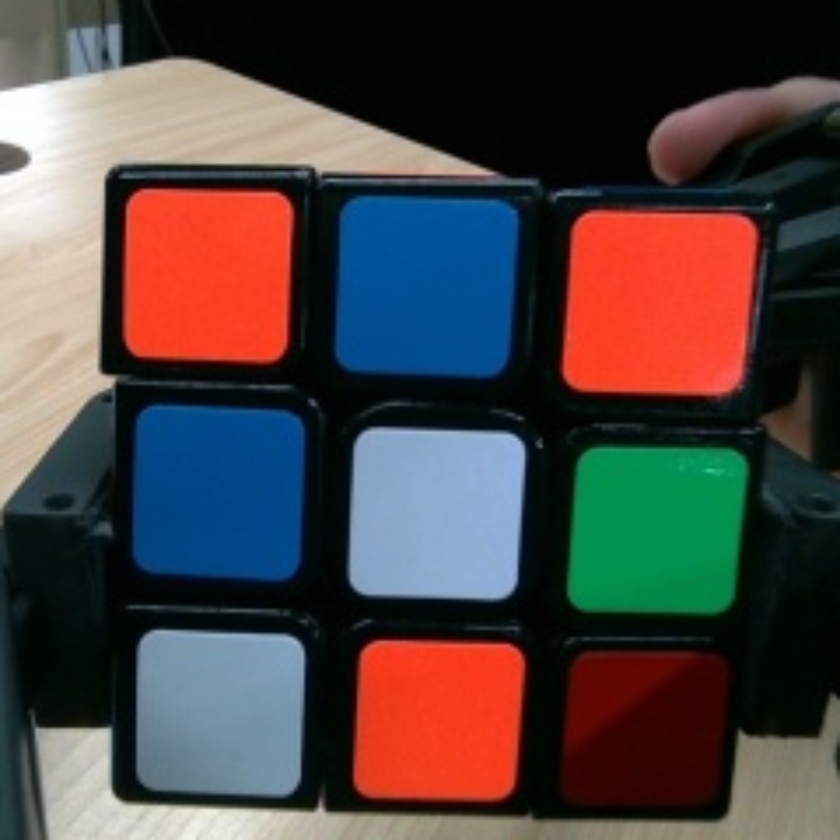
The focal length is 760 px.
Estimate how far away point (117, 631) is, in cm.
7.5
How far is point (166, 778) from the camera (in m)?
0.075
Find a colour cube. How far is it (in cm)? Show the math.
Position in the image: (428, 358)
Edge pixels: (114, 479), (746, 508)
Apparent span = √((746 − 114)² + (508 − 479)²) = 633 px
True span ≈ 5.9 cm
Distance = focal length × true span ÷ apparent span = 760 × 5.9 ÷ 633 = 7.1 cm
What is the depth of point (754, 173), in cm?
15.9
